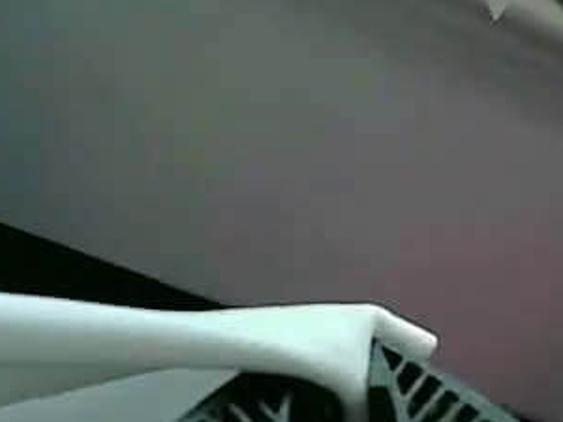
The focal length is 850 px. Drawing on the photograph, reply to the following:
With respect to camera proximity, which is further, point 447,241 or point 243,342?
point 447,241

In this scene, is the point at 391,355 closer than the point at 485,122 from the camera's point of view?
Yes

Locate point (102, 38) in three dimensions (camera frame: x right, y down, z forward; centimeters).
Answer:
(-9.0, -8.8, 45.0)

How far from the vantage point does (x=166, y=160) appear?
49.7 cm

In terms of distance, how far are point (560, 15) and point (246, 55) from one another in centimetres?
15.6

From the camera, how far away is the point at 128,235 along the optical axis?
1.797 feet

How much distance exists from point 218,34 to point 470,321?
0.802 ft

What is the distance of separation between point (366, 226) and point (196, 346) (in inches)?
14.89

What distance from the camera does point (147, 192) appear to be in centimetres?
51.8

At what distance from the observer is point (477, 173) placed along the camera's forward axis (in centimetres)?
45.5

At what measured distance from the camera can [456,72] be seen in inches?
16.30

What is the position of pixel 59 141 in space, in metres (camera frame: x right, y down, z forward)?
(-0.125, -0.039, 0.505)

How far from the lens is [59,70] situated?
47.0 centimetres

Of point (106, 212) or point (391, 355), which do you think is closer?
point (391, 355)

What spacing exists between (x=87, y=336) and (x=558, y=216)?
0.38 m

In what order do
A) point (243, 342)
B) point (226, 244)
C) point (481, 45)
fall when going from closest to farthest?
point (243, 342)
point (481, 45)
point (226, 244)

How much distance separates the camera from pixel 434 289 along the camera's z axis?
0.53 metres

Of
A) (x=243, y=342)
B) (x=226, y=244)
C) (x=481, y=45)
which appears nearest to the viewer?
(x=243, y=342)

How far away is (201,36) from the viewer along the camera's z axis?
0.43m

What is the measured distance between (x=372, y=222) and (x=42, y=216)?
0.21 m

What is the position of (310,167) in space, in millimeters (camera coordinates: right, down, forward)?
(16, -24, 478)

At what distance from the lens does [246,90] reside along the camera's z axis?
45.1 cm

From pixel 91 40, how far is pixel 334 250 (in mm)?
183
